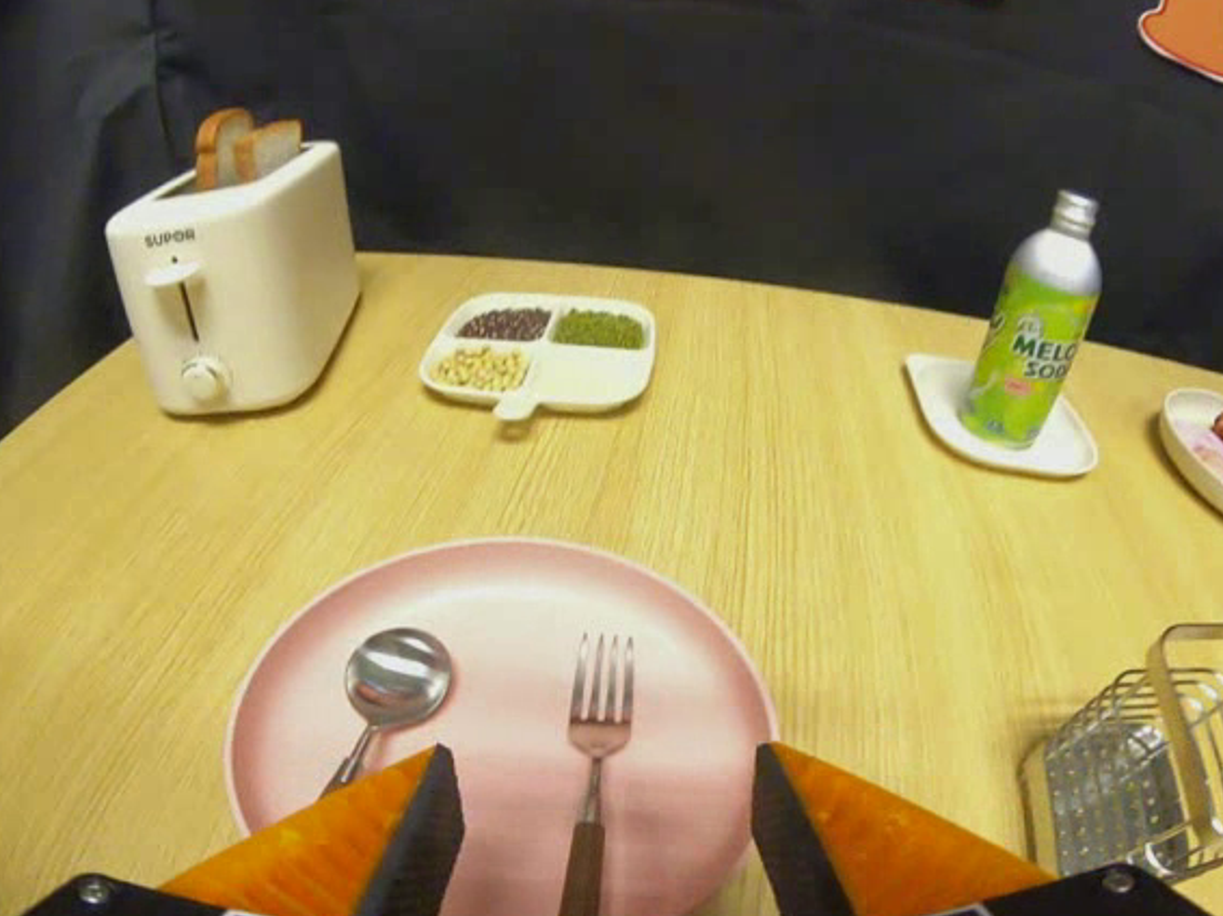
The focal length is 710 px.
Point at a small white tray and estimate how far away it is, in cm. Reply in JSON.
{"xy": [584, 379], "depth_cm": 46.5}
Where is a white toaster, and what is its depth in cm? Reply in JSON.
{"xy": [230, 256], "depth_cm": 36.1}
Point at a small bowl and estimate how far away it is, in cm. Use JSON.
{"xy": [1189, 407], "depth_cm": 46.1}
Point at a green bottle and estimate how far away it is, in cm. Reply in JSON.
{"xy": [1046, 299], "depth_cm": 35.8}
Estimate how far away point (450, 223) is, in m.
0.786
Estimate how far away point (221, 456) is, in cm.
40.8
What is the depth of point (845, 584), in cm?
33.7
